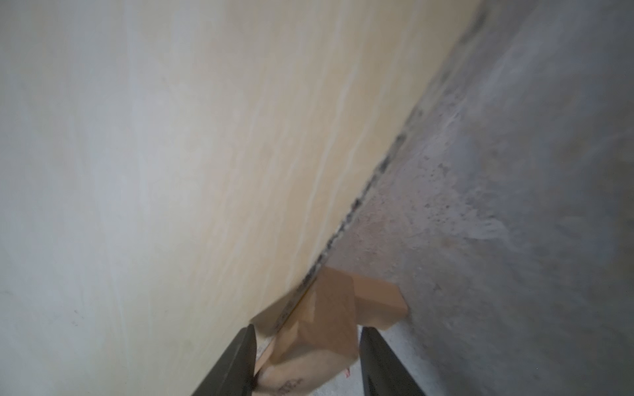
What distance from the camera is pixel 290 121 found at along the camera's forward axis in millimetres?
49

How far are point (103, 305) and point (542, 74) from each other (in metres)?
0.189

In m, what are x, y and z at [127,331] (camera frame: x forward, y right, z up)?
(0.111, -0.090, -0.058)

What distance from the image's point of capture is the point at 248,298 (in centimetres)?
8.2

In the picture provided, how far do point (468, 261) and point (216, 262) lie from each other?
0.091 meters

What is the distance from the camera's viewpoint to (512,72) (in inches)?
2.98

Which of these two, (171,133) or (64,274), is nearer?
(171,133)

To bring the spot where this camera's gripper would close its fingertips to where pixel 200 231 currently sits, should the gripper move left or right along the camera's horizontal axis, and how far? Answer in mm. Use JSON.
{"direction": "left", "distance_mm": 35}

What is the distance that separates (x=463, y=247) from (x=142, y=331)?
5.82 inches

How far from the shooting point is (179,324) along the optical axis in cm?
10.0

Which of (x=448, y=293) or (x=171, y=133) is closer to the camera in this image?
(x=171, y=133)

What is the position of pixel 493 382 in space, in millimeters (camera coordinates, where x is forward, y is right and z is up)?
(72, 60, -53)

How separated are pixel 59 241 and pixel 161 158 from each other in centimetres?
6.6

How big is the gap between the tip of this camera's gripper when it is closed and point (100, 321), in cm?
10.5

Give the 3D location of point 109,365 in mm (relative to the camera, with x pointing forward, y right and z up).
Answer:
(130, -117, -87)

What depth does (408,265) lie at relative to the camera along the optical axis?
10.3 cm

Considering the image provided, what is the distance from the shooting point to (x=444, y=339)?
0.086 m

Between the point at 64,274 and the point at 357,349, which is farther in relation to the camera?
the point at 64,274

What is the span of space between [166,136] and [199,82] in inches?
0.64

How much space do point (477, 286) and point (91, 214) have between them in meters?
0.135

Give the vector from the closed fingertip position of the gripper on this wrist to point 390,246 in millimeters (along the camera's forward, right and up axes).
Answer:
(17, 41, 32)

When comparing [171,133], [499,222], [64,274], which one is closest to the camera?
[171,133]

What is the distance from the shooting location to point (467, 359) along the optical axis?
0.079m

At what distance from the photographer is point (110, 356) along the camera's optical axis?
12.5 centimetres

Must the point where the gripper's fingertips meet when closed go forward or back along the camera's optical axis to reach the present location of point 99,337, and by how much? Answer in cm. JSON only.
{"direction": "forward", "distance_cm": 2.2}

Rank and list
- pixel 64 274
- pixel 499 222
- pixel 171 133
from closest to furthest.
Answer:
pixel 171 133 → pixel 499 222 → pixel 64 274

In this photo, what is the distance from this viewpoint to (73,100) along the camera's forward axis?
0.182ft
